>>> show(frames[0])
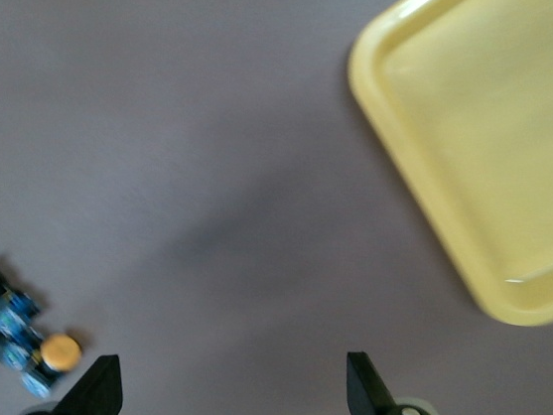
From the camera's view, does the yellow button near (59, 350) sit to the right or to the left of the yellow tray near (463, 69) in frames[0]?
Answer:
left
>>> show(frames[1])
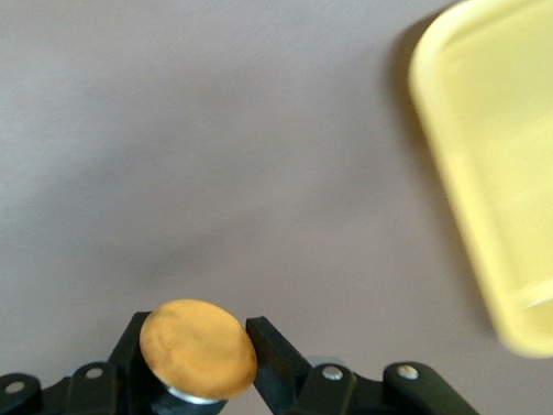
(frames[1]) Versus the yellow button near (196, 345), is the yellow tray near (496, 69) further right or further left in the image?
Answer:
right
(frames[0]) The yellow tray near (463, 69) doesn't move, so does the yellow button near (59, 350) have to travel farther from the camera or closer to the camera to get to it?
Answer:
closer
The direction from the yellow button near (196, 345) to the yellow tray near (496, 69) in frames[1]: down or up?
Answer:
up
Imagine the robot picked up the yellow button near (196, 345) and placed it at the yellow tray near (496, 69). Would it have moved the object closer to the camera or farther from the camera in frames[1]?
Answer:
farther
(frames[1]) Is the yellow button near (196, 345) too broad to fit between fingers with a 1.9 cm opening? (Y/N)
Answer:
Y
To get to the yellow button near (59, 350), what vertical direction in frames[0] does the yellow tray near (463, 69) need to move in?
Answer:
down
